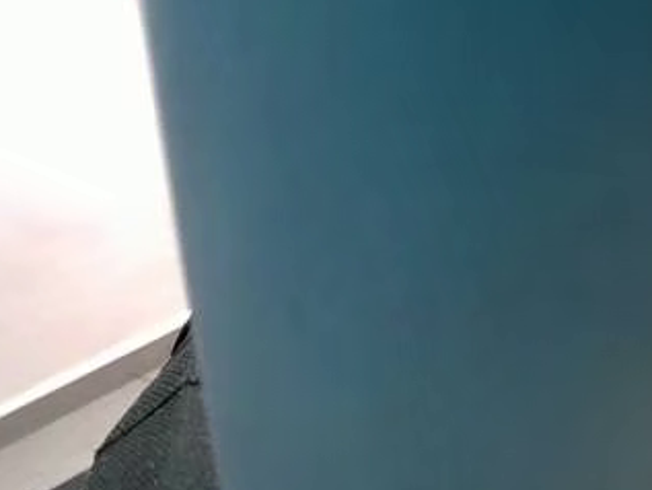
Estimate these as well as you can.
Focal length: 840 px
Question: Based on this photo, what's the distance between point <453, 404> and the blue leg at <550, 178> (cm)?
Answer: 1.7 cm

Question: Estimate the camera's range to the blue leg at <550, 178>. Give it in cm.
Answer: 4.4 cm

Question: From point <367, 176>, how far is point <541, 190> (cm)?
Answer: 1.0 cm

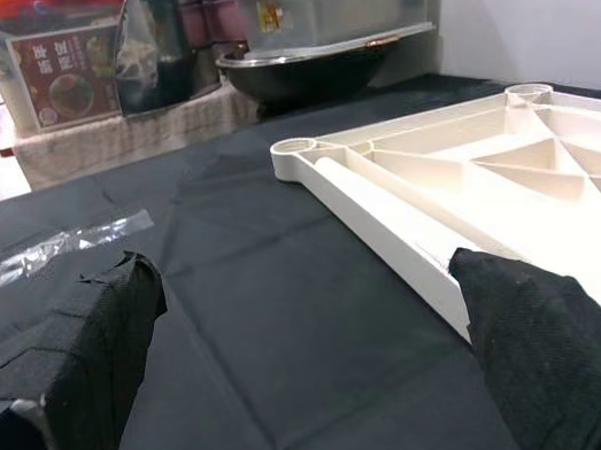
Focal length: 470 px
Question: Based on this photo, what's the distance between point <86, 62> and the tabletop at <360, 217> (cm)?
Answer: 79.3 cm

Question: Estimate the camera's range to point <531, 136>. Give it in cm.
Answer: 51.1 cm

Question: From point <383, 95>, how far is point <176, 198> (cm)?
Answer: 44.0 cm

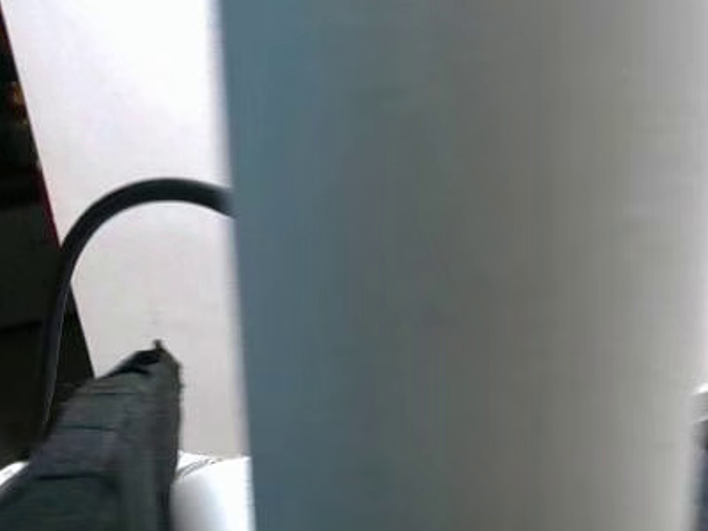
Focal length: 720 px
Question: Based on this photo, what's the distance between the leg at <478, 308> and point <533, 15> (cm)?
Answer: 2.2 cm

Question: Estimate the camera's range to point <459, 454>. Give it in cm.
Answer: 5.3 cm

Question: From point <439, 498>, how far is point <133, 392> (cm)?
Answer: 4.5 cm

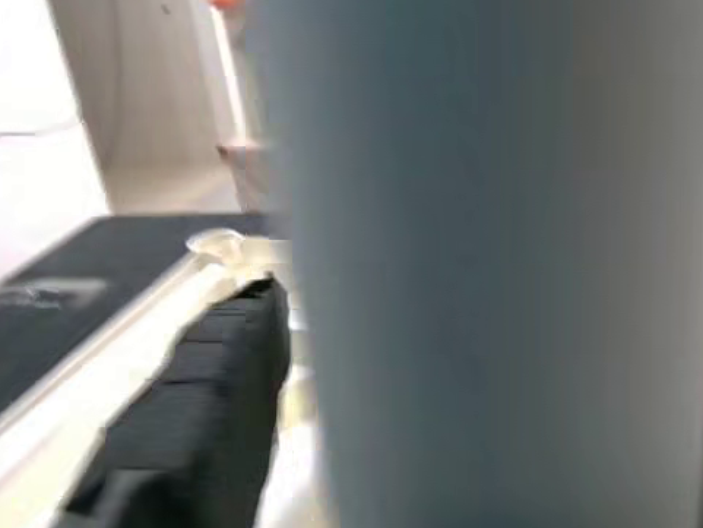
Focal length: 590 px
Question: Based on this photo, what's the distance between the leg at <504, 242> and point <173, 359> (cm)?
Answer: 4.8 cm

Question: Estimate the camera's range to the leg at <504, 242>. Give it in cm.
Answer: 5.0 cm

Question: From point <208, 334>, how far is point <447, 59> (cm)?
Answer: 5.5 cm

